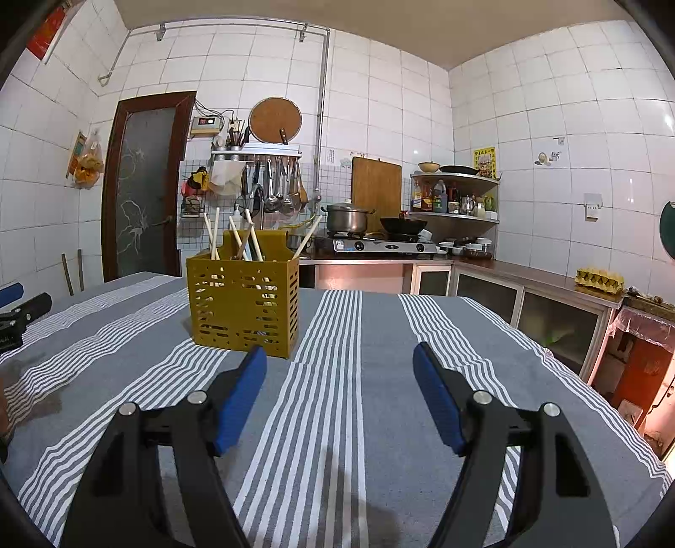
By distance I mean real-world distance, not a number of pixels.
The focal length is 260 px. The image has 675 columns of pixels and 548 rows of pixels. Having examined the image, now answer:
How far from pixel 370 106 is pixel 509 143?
115.8 cm

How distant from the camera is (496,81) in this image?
1436mm

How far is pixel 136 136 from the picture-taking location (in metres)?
1.19

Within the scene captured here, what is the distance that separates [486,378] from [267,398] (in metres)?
0.26

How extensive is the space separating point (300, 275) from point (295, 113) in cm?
115.6

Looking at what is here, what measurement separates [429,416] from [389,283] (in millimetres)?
1280

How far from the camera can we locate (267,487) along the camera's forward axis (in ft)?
0.43

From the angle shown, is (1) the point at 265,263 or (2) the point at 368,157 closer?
(1) the point at 265,263

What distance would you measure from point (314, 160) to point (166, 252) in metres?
1.19

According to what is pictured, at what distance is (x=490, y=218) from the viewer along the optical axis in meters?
1.72

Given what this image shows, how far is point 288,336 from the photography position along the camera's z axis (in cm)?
32.5

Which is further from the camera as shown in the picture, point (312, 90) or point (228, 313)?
point (312, 90)

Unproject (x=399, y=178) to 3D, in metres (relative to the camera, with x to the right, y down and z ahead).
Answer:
(0.488, -0.783, 1.920)

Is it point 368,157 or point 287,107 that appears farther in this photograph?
point 368,157

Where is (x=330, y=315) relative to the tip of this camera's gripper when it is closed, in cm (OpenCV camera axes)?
(-1.6, 3.5, 35.9)

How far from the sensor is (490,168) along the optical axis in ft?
5.73

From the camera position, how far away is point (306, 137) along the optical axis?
5.305 ft

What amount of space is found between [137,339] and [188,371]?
5.54 inches

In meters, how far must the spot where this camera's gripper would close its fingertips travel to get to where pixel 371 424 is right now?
0.13

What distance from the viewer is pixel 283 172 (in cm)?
154.3

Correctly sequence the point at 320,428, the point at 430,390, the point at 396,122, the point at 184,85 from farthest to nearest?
the point at 396,122, the point at 184,85, the point at 320,428, the point at 430,390

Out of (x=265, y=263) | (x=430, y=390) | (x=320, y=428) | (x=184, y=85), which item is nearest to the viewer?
(x=430, y=390)

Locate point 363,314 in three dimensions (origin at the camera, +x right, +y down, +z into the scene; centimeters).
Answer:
(5.0, 7.2, 49.5)

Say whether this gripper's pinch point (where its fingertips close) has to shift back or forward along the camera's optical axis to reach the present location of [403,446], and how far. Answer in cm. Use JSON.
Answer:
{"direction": "forward", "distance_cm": 4.8}

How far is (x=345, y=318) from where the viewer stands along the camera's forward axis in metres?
0.47

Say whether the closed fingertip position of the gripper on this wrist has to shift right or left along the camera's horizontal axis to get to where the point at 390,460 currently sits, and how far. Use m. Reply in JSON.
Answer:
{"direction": "right", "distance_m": 0.040}

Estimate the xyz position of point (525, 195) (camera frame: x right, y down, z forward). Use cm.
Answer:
(138.2, -59.8, 147.2)
